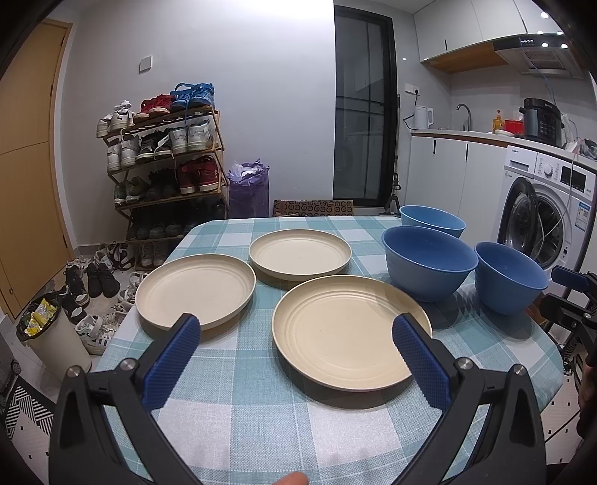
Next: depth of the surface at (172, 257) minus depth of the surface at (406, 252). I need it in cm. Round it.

6 centimeters more distance.

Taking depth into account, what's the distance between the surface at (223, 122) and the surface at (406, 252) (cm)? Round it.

About 120 centimeters, straight-line.

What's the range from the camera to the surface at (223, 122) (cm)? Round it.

112 centimeters, roughly.

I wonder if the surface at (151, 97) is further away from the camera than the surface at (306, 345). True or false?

true

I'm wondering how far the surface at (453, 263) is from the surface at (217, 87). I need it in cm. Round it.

Somewhere around 138 centimeters.

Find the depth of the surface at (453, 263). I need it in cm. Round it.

The camera is 34 centimeters from the surface at (453, 263).

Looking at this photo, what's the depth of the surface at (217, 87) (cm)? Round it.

102 centimeters.

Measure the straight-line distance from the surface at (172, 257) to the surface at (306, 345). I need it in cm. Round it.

Best guess: 36 centimeters.

